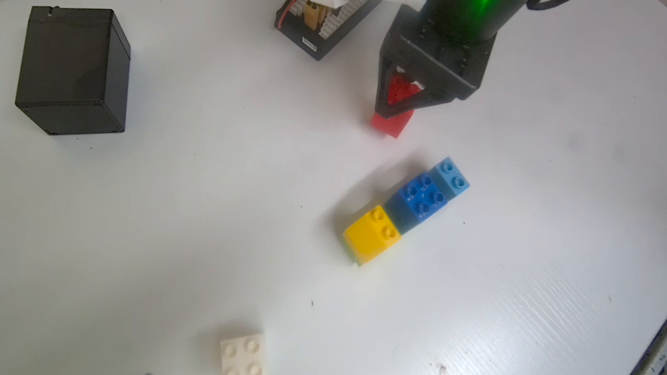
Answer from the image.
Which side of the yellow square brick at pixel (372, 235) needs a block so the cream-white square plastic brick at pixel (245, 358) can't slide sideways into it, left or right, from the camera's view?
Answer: Left
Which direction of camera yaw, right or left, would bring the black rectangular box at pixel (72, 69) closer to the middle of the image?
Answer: Left
